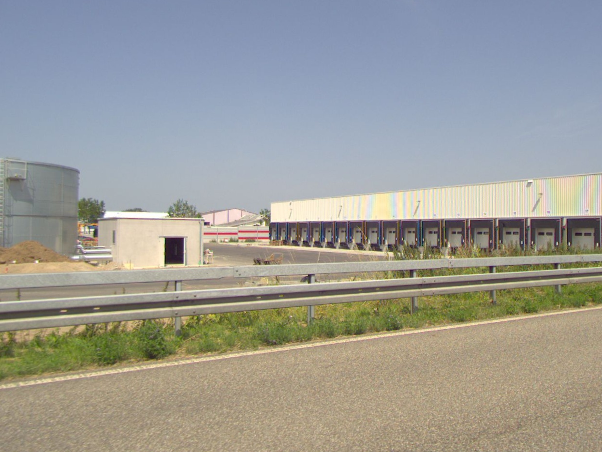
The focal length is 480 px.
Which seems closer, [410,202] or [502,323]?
[502,323]

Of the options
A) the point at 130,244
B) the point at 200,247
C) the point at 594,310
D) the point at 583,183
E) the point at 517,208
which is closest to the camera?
the point at 594,310

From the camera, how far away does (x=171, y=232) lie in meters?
40.4

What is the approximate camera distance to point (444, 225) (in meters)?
61.9

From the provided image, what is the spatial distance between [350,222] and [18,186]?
53170 millimetres

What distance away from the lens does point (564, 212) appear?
157 feet

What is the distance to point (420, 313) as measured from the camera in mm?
7360

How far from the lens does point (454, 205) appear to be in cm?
6060

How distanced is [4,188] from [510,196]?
48.7 m

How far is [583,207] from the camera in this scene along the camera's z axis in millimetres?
46766

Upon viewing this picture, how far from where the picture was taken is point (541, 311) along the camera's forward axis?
25.9 feet

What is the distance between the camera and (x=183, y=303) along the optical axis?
5883 mm

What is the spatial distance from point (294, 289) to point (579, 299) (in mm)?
5943

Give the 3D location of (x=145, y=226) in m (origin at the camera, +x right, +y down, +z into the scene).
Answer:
(-12.58, 0.06, 39.16)

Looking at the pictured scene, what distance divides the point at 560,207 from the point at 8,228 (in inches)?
1952

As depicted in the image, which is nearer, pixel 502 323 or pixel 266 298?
pixel 266 298

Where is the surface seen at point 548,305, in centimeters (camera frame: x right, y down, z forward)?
(448, 138, 847)

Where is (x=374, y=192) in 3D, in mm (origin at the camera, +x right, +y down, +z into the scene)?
(11620, -5042, 73656)

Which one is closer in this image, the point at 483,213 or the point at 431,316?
the point at 431,316

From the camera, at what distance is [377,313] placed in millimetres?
7494

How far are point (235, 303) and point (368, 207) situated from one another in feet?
229

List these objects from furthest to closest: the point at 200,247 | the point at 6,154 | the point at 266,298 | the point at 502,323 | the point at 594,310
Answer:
1. the point at 200,247
2. the point at 6,154
3. the point at 594,310
4. the point at 502,323
5. the point at 266,298

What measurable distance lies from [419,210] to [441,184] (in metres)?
5.18
